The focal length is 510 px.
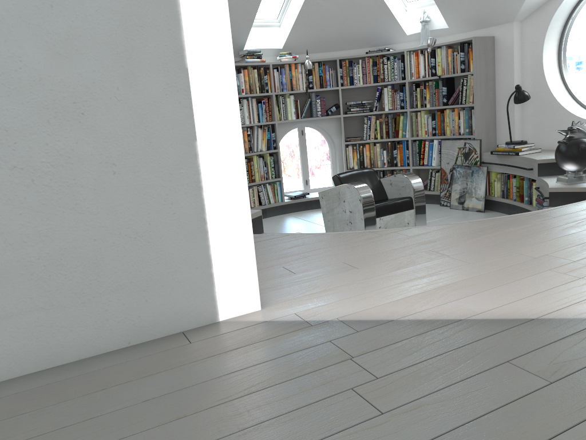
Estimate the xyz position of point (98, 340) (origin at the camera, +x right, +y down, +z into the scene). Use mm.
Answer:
(-615, 427, 1605)

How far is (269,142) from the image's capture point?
6.88m

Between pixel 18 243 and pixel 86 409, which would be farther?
pixel 18 243

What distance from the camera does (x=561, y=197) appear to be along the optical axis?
448 cm

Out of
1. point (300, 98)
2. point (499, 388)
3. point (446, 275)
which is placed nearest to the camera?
point (499, 388)

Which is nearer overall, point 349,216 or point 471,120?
point 349,216

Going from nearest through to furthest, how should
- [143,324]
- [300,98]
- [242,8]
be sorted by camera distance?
[143,324], [242,8], [300,98]

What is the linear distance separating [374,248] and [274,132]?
4614 millimetres

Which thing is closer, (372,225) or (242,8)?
(372,225)

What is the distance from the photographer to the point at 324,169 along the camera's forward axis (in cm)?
3470

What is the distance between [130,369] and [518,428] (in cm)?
104

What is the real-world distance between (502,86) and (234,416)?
19.4 feet

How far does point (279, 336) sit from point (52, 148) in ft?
2.92

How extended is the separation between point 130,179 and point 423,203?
4025 mm

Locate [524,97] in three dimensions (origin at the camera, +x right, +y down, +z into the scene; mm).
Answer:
(2569, -1193, 5629)

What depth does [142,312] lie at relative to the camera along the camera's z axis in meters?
1.66

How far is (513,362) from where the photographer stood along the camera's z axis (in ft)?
4.37

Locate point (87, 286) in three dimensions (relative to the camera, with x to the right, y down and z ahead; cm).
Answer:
(-63, 25, 157)

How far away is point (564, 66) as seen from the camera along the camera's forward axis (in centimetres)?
2055

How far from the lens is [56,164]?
149 centimetres

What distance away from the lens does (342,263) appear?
7.57 feet

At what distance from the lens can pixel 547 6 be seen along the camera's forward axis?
557 cm

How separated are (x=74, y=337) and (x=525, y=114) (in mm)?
5827
